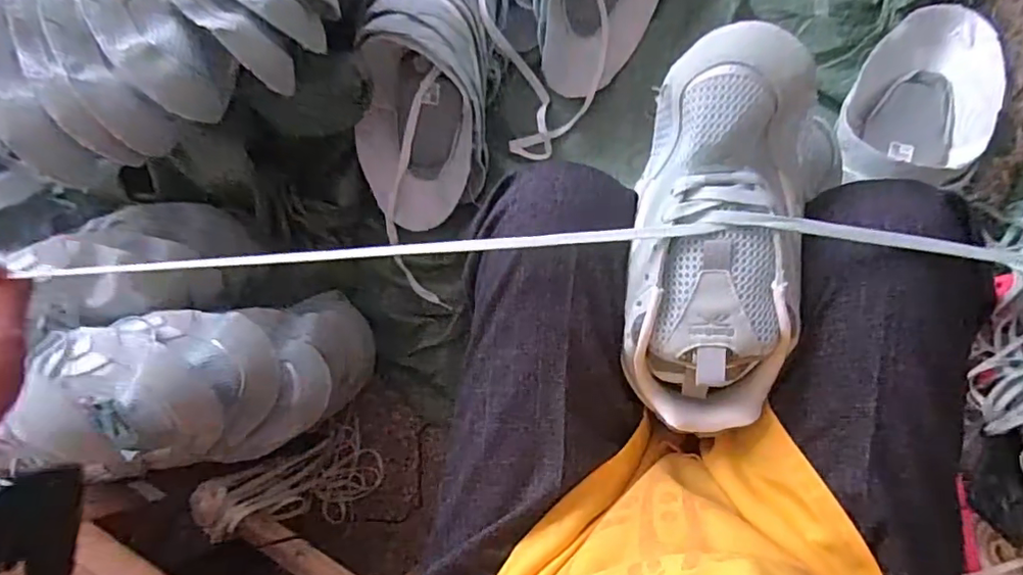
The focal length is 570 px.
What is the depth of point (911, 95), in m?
0.593
